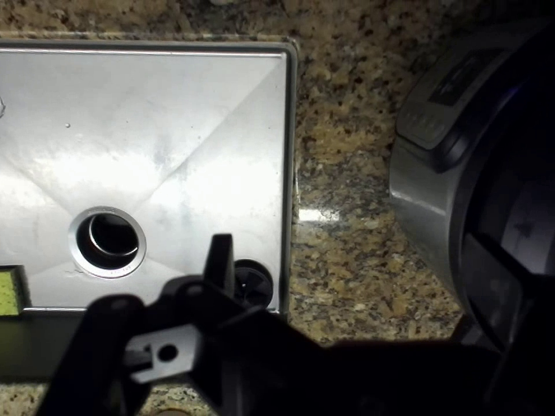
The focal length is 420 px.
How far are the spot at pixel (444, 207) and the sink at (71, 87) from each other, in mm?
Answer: 495
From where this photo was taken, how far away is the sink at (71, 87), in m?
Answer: 0.551
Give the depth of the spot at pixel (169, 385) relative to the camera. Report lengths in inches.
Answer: 20.1
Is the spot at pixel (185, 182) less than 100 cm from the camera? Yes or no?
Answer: Yes
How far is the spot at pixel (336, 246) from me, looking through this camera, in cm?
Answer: 45.6
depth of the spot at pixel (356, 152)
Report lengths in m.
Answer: 0.424
